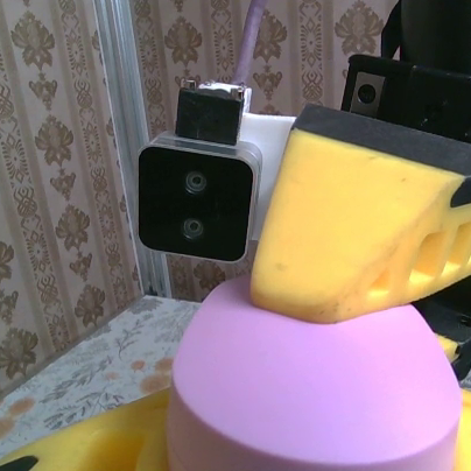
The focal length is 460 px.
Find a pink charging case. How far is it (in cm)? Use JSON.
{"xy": [299, 419], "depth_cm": 4.9}
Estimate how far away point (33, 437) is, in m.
0.506
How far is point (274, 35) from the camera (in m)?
0.670
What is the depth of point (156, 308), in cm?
78.2
